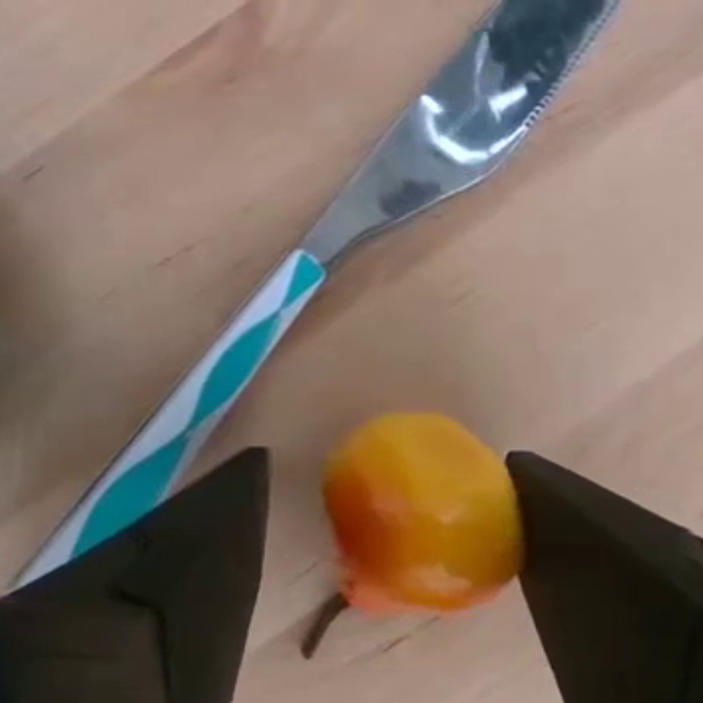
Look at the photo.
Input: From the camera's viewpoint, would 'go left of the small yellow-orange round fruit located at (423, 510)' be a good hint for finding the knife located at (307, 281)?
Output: yes
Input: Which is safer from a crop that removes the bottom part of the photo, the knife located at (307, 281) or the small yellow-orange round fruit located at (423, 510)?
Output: the knife
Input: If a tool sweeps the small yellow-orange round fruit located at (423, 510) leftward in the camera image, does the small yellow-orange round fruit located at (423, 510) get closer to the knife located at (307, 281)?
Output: yes
